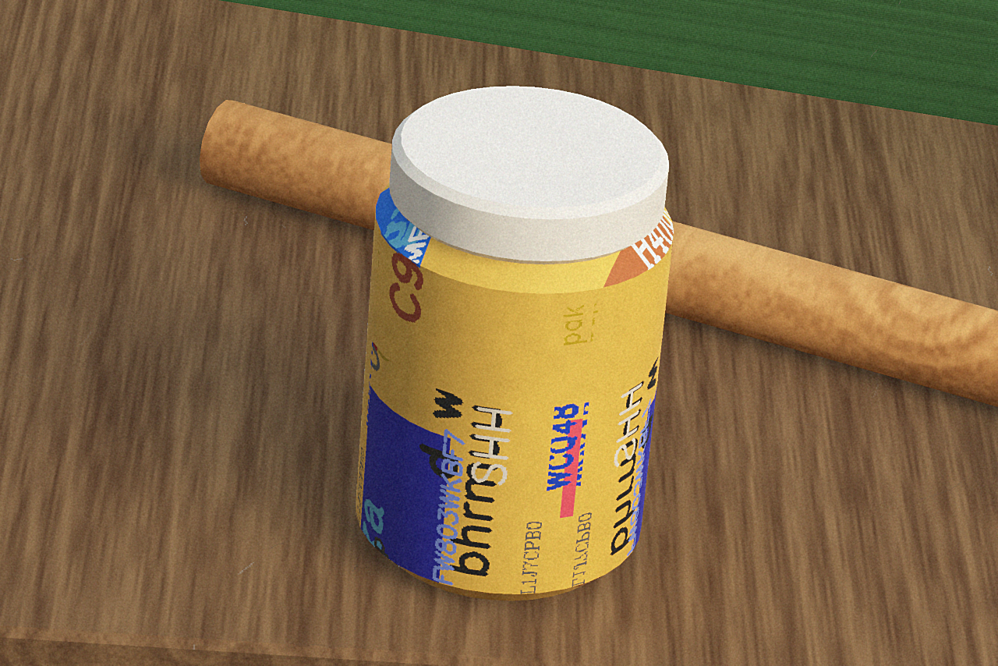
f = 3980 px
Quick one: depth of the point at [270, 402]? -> About 41.0 in.
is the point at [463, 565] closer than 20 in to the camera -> No.
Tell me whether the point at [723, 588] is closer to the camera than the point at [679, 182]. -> Yes.
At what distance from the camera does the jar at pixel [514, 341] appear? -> About 36.4 in.
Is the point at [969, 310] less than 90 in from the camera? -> Yes.
